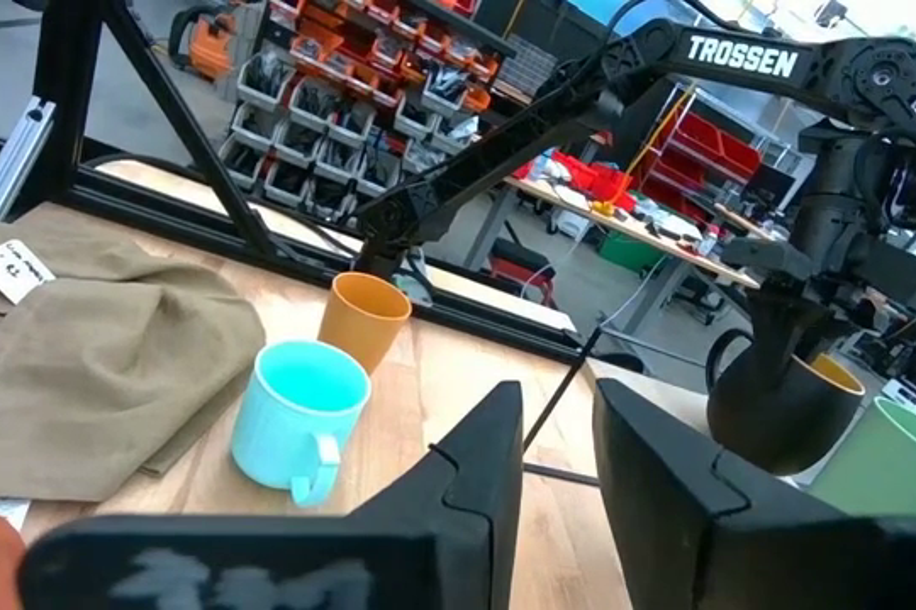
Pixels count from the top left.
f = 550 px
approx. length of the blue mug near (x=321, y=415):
4.4 inches.
